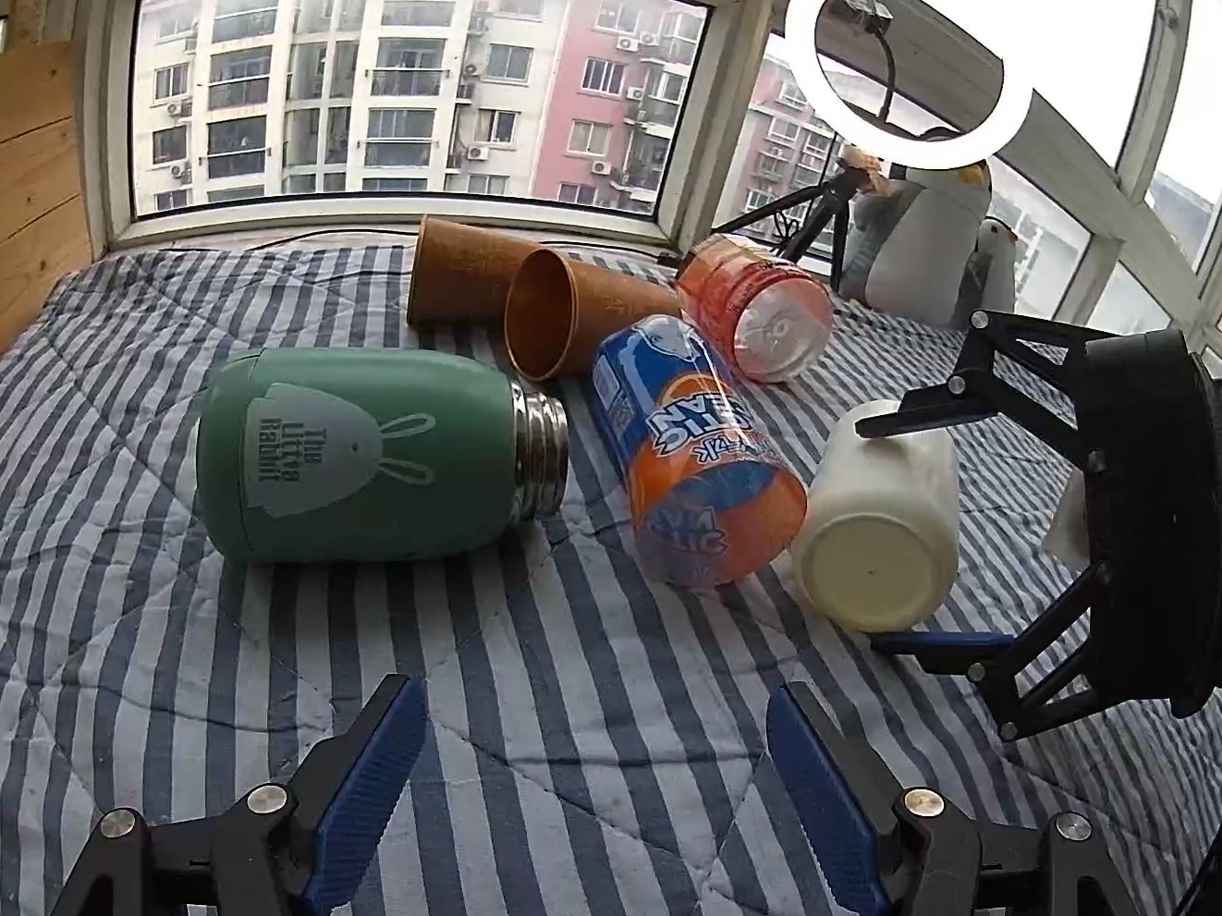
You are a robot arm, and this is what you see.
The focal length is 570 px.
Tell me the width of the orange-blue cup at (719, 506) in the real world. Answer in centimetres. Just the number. 5.7
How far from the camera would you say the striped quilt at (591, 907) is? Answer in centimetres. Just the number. 13.2
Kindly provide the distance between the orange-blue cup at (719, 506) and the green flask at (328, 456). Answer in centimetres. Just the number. 13.1
